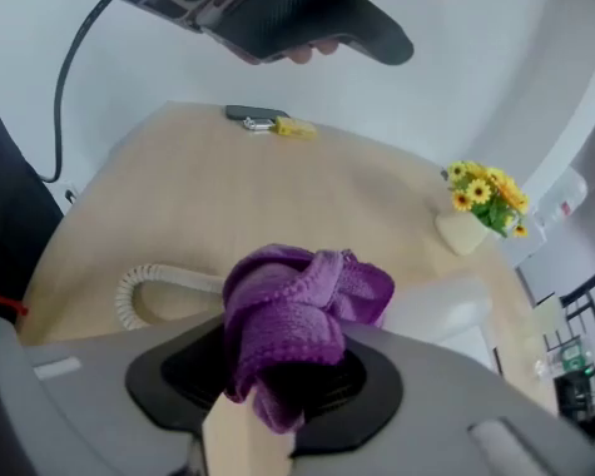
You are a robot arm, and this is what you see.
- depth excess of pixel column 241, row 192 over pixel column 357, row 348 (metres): 0.17
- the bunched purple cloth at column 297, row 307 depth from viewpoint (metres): 0.08
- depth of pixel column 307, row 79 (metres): 0.41
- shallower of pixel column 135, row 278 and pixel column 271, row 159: pixel column 135, row 278
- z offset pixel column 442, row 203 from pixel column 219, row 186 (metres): 0.22
